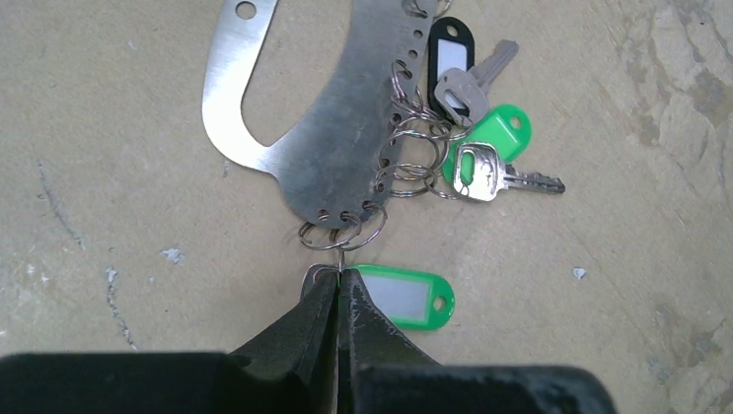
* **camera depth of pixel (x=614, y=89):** 20 cm.
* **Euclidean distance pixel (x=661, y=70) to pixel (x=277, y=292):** 21 cm.
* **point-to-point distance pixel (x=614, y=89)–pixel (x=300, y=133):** 15 cm.
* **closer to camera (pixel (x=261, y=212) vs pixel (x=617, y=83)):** Pixel (x=261, y=212).
